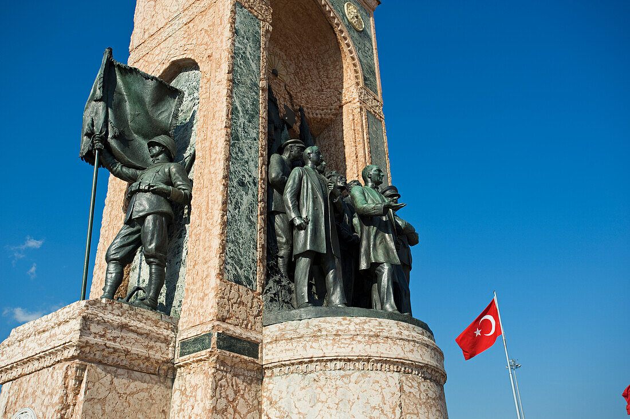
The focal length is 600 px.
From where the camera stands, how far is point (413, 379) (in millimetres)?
6070

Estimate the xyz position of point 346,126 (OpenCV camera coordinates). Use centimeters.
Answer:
(57, -149, 1064)

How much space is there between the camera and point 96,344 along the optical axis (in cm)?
556

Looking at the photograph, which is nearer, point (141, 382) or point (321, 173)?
point (141, 382)

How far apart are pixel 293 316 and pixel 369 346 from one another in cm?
86

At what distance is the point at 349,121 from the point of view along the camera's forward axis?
10.6 meters

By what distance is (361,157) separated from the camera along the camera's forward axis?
10.1 meters

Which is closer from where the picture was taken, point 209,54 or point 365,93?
point 209,54

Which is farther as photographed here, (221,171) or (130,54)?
(130,54)

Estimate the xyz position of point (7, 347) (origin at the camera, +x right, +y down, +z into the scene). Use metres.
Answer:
(-3.29, 1.48, 6.36)

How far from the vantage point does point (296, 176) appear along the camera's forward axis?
7.33 metres

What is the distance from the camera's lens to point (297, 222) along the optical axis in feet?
22.7

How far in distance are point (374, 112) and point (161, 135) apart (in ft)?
15.0

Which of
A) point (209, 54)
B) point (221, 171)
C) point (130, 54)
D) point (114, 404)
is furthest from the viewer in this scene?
point (130, 54)

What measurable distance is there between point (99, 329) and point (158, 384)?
0.85 meters

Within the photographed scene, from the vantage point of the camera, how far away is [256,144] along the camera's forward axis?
7.38 m

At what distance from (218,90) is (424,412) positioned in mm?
4432

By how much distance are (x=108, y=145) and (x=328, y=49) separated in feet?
17.0

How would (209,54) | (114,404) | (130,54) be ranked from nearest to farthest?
(114,404) → (209,54) → (130,54)

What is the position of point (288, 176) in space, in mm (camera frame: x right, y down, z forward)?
(-348, -437, 7770)

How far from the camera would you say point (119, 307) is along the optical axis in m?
5.92

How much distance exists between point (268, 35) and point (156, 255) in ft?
12.1

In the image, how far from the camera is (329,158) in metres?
10.8
